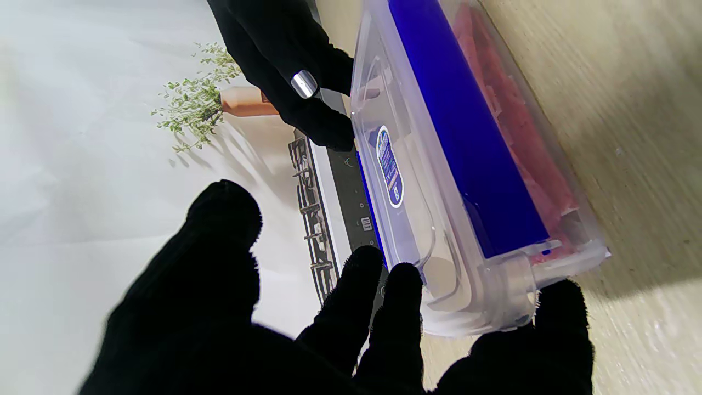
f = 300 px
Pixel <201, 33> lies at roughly 81.5 cm from the camera.
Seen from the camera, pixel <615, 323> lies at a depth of 13.7 cm.
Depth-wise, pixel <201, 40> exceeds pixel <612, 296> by 66.1 cm.
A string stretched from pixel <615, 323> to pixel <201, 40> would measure 98.3 cm.
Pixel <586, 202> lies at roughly 14.1 cm from the camera.
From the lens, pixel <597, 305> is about 14.4 cm away.
